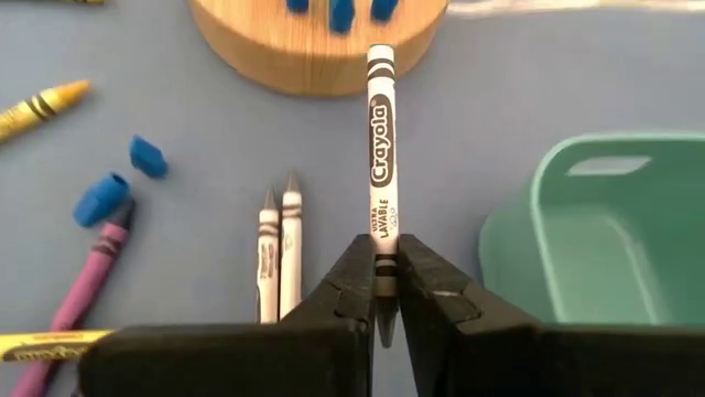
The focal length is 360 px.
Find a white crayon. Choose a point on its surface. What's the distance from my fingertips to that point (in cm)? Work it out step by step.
Where the fingertips would meet: pixel (386, 259), depth ≈ 10.9 cm
White crayon: pixel (380, 55), depth ≈ 10.8 cm
Forward = object depth - fingertip depth = 10.8 - 10.9 = -0.1 cm
Right of the fingertips ≈ -0.2 cm
Down from the fingertips ≈ -6.1 cm
Distance = sqrt(forward^2 + right^2 + down^2) = sqrt((-0.1)^2 + (-0.2)^2 + (-6.1)^2) = 6.1 cm
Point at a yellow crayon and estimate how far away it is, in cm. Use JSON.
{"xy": [47, 345], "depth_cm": 12.7}
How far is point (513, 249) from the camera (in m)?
0.133
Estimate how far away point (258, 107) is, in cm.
18.1
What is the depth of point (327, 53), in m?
0.158
